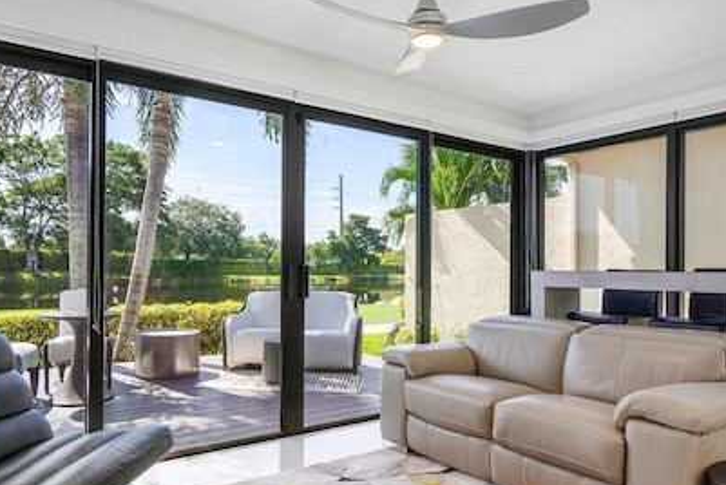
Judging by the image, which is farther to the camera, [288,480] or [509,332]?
[509,332]

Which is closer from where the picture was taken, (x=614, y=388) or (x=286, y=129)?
(x=614, y=388)

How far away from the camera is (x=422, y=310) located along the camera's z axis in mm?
4643

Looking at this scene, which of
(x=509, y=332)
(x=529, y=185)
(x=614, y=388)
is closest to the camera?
(x=614, y=388)

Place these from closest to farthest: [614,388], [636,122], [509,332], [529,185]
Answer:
[614,388] → [509,332] → [636,122] → [529,185]

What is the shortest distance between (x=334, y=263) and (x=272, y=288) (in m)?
0.54

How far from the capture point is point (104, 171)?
127 inches

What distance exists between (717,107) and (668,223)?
0.88 meters

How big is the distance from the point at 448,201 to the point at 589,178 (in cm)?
129

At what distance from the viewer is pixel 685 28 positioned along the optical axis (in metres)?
3.59

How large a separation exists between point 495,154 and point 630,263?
1.52m

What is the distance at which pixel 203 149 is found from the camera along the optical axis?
3610 mm

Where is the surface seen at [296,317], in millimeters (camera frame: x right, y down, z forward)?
(-463, 520, 3884)

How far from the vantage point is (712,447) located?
84.5 inches

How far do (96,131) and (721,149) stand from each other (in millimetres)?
4212

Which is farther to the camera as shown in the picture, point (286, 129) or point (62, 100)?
point (286, 129)

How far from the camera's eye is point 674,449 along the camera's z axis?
83.1 inches

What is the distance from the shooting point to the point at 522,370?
3.42m

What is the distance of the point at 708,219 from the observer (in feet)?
13.9

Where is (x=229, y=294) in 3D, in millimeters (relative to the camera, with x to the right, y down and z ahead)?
(-882, 342, 3706)

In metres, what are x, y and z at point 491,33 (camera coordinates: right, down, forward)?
(0.61, -1.00, 2.77)

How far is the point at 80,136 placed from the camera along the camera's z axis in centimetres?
319

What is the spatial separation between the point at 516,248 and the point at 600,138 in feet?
4.01
